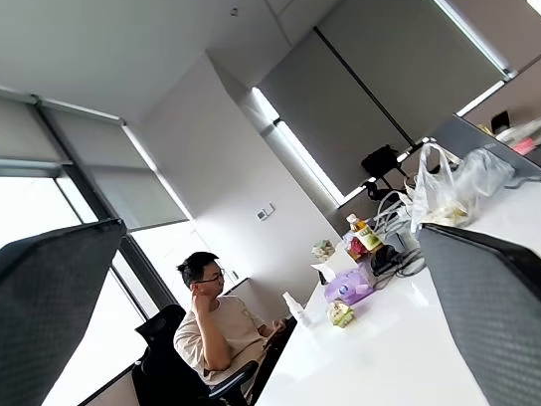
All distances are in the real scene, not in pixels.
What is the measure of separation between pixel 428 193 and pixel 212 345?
1036 millimetres

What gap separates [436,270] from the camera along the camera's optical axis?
0.264 feet

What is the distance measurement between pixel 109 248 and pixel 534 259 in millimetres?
100

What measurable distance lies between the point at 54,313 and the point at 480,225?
2.510 feet

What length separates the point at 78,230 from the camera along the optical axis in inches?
2.93

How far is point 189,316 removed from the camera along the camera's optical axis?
1.37 m

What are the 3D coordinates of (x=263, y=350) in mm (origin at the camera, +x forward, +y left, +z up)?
(1274, 32, -638)

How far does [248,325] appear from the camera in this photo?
1.46m

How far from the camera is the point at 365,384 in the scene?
0.40 meters

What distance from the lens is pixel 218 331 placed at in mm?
1327

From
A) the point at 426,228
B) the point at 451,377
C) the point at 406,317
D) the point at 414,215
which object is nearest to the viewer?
the point at 426,228

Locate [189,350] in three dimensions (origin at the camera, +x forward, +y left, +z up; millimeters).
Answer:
(1231, 335, -612)

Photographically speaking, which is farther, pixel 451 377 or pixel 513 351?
pixel 451 377

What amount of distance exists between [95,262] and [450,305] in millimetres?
92

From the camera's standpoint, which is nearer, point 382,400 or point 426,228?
point 426,228

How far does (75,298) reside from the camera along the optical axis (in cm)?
7.0

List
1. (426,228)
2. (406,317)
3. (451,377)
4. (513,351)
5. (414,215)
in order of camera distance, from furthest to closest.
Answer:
(414,215), (406,317), (451,377), (426,228), (513,351)

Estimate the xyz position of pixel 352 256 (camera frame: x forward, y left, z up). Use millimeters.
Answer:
(1144, -317, -206)

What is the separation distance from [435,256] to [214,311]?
4.748 ft

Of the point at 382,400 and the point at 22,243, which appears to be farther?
the point at 382,400

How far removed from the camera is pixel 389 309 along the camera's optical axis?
1.868 feet

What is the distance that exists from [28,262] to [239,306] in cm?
155.1

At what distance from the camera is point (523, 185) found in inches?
26.71
